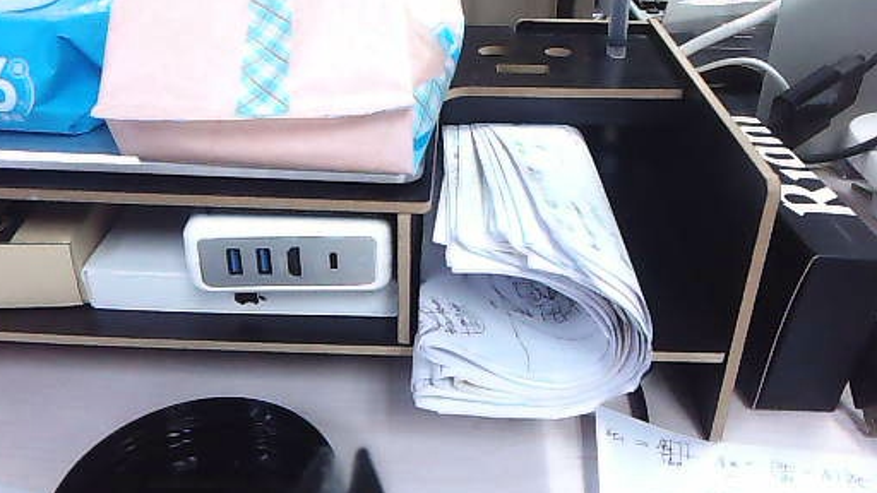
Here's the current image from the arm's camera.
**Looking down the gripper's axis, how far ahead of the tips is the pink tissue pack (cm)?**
18.3

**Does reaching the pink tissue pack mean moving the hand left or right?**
left

